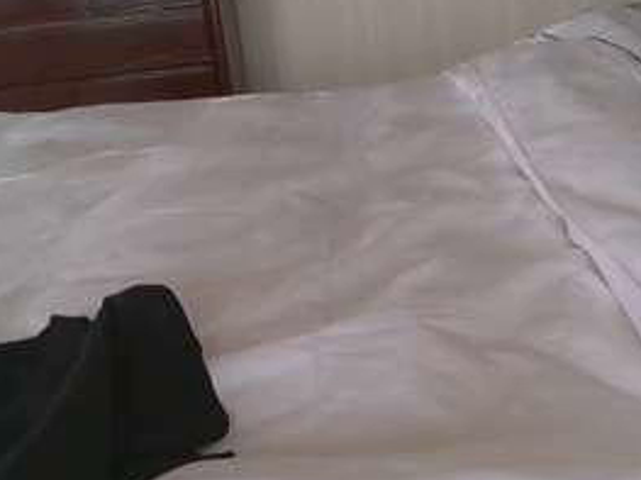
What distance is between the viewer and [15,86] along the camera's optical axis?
126.75 inches

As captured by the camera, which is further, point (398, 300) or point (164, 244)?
point (164, 244)

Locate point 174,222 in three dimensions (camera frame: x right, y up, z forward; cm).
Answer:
(-14.5, 1.5, 96.7)

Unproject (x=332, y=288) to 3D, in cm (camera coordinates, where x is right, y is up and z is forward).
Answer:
(1.0, -4.1, 78.5)

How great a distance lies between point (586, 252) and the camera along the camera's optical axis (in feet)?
2.496

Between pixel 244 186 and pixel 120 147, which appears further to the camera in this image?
pixel 120 147

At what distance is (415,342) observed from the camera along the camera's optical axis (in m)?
0.657

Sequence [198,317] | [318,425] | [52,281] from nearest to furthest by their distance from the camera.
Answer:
1. [318,425]
2. [198,317]
3. [52,281]

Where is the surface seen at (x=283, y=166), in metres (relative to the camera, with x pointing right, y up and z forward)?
(-0.041, 0.082, 1.127)

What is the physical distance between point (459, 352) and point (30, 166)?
31.96 inches

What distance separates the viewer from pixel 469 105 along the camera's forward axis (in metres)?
1.398

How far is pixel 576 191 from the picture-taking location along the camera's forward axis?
0.825m

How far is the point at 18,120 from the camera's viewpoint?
5.394 feet

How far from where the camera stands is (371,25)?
11.872 feet

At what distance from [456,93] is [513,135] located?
1.489 feet

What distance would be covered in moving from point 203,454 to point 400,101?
3.430 feet

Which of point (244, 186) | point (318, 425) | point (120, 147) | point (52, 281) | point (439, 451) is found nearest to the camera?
point (439, 451)

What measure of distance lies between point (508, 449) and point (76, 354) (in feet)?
1.101

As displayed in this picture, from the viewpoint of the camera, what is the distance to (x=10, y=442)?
1.901 ft

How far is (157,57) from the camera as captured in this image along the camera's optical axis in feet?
10.464

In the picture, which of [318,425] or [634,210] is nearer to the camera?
[318,425]

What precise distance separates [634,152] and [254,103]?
94.1cm

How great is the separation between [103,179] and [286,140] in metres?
0.251
